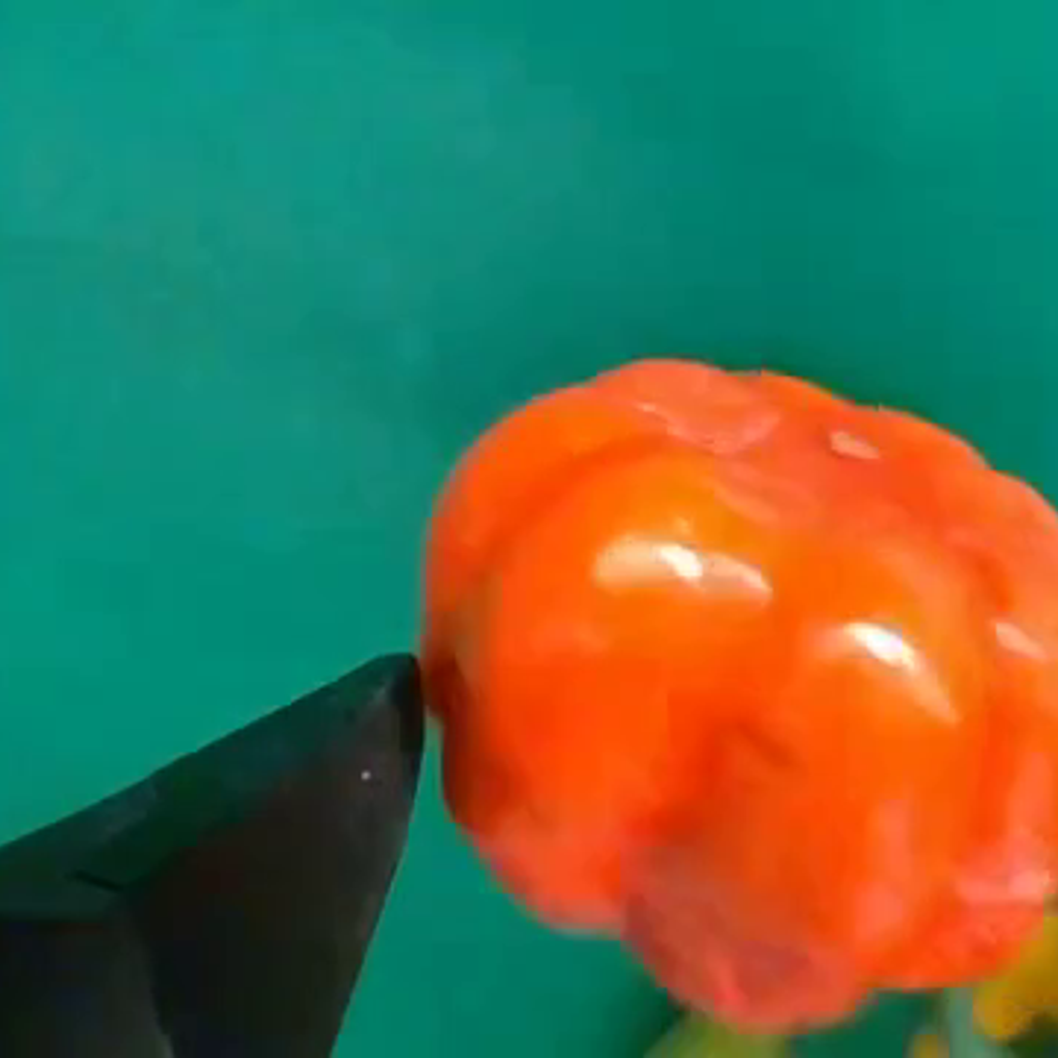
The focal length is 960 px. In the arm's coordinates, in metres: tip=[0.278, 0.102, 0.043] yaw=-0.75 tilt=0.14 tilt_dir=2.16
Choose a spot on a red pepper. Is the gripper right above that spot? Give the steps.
Red pepper: at (771, 721)
Going straight down, the gripper lands at: (767, 695)
Gap right in the picture ≈ 0.001 m
Gap up in the picture ≈ 0.009 m, ignoring height (the point only appears below the landing spot because of the viewpoint)
Picture right, in the arm's axes = (cos(yaw), sin(yaw)) = (cos(-0.75), sin(-0.75)) = (0.732, -0.682)
Picture up, in the arm's axes = (-sin(yaw), cos(yaw)) = (0.682, 0.732)
Move = gap right × picture right + gap up × picture up = 0.001 × (0.732, -0.682) + 0.009 × (0.682, 0.732) = (0.007, 0.006) m
New position = tip + move = (0.278, 0.102) + (0.007, 0.006) = (0.285, 0.108) m
Length of the move = √(0.007² + 0.006²) = 0.009 m
Lined up (within 0.02 m)? 0.009 < 0.02, so yes
